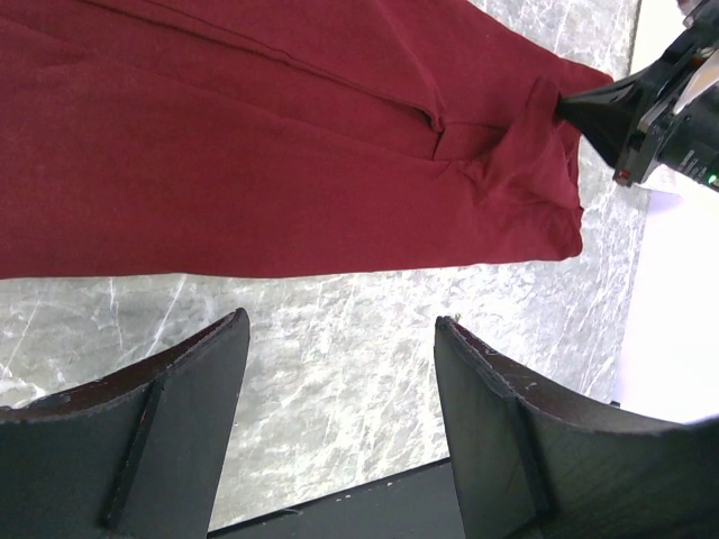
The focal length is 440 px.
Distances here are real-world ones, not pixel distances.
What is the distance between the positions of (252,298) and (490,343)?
1.008 ft

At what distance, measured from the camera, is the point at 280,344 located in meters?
0.331

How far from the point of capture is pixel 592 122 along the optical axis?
1.187 feet

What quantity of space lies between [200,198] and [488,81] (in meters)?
0.302

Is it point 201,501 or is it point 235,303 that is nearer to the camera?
point 201,501

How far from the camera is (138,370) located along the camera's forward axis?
9.4 centimetres

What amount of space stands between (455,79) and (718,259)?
611 millimetres

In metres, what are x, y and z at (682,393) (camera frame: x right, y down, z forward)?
(0.549, 0.205, 0.735)

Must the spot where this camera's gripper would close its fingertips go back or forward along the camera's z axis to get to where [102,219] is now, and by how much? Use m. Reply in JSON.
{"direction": "forward", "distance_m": 0.092}

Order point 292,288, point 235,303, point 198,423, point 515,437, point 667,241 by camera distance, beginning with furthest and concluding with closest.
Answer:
point 667,241
point 292,288
point 235,303
point 198,423
point 515,437

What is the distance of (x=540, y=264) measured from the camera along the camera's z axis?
550mm

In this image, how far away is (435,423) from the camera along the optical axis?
0.466 meters

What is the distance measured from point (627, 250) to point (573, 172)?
0.260 metres

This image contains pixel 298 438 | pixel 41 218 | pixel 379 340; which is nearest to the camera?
pixel 41 218

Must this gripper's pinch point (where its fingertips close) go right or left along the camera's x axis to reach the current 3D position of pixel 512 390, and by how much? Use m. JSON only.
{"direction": "right", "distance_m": 0.036}

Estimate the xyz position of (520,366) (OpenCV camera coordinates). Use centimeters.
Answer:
(3.6, 2.1, 9.7)

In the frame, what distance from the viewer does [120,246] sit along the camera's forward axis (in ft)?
0.814

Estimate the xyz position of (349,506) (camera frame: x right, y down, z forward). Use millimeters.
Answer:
(-7, 216, 402)

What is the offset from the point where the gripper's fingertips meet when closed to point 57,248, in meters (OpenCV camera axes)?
(-0.152, -0.030, 0.080)

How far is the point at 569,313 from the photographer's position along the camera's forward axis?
2.042 ft

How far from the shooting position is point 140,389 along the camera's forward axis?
0.082 m

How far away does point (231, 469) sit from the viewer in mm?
322

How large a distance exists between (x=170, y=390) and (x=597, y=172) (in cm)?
66.1

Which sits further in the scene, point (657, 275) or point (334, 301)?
point (657, 275)

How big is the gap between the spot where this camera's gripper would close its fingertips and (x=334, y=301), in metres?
0.208

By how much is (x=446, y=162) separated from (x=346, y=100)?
117mm
